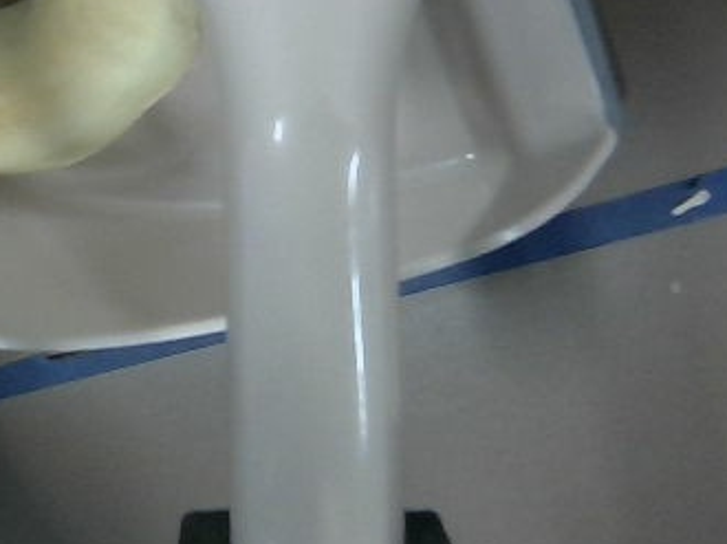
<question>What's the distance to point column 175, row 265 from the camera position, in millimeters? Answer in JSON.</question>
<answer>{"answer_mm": 201}</answer>
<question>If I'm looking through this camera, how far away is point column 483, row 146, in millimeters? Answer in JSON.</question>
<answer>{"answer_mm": 214}</answer>
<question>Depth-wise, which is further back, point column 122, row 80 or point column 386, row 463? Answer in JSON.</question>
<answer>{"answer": "point column 122, row 80"}</answer>
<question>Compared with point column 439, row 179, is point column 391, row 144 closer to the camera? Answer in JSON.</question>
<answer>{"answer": true}</answer>
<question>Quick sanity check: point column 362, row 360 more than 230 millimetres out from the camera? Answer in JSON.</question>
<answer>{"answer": false}</answer>
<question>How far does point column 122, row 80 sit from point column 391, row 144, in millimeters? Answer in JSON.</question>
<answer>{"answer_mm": 75}</answer>
